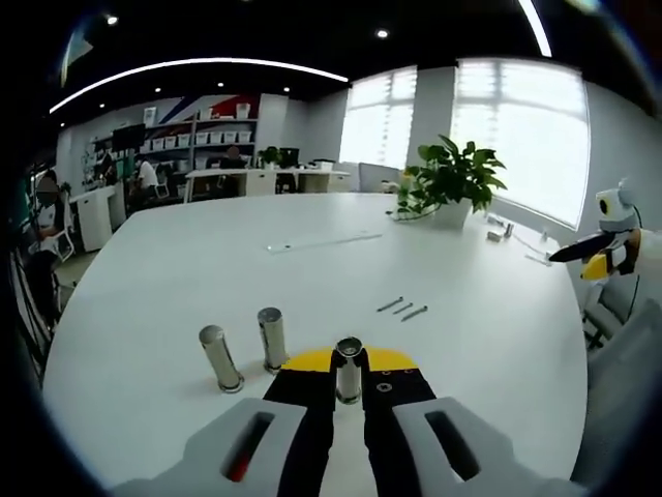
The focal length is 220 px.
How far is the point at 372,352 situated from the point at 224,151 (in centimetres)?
531.6

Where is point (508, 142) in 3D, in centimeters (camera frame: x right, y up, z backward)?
(179.6, 122.1, -170.3)

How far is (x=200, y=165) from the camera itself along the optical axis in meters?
3.786

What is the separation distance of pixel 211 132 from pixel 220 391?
17.566 ft

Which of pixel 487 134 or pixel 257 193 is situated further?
pixel 257 193

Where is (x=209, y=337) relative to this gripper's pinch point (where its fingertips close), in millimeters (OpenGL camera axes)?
(-100, -1, -10)

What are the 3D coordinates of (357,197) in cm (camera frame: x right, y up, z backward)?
(6.0, 29.0, -112.0)

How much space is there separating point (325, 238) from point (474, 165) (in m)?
0.664

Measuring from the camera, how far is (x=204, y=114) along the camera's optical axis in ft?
11.180

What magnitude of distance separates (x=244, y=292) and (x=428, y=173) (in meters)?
0.738

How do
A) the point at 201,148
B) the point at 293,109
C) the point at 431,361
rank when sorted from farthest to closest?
the point at 293,109, the point at 201,148, the point at 431,361

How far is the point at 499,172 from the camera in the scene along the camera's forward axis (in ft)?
6.204

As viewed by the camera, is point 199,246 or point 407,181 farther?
point 407,181

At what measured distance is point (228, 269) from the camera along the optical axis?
0.329 meters

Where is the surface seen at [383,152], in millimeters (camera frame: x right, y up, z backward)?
(617, 1655, -3337)

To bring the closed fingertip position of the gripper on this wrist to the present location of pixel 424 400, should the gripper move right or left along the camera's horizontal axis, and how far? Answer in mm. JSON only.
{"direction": "right", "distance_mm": 23}

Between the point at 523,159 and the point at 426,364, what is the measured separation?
2553 mm

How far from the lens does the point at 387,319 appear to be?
269 mm

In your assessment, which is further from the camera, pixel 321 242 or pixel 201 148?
pixel 201 148

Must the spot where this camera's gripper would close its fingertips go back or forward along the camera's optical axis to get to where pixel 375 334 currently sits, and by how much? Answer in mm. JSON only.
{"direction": "forward", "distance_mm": 126}

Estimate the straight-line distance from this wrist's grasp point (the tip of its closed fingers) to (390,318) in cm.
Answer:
16.7

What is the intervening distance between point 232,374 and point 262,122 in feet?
18.395

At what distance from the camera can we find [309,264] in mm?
383

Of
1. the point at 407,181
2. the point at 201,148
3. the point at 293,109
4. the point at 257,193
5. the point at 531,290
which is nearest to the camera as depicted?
the point at 531,290

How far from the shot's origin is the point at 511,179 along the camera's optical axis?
1.793 m

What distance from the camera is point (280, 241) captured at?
462mm

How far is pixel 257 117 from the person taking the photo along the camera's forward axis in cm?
420.3
